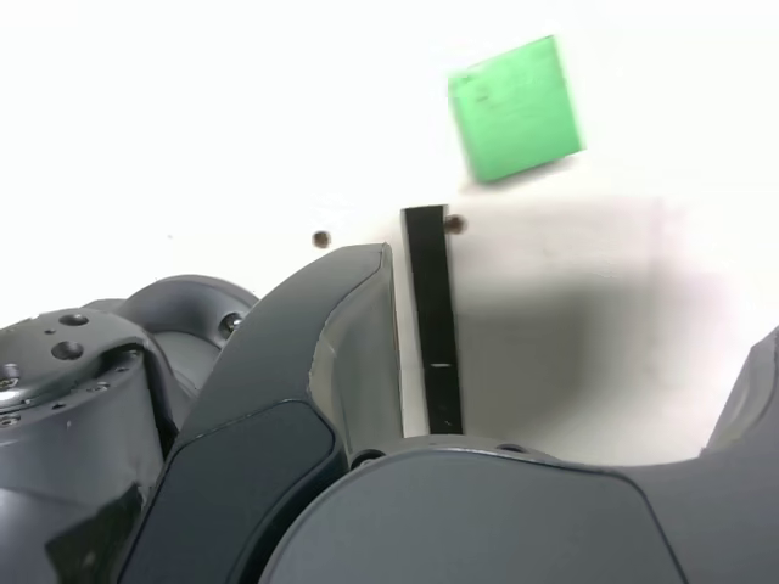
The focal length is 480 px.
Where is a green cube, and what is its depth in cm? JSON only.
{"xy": [515, 108], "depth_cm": 16.5}
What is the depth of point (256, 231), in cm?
23.2
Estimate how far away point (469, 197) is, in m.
0.215
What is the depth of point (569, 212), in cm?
21.2
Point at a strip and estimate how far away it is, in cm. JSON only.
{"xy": [432, 320], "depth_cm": 23.6}
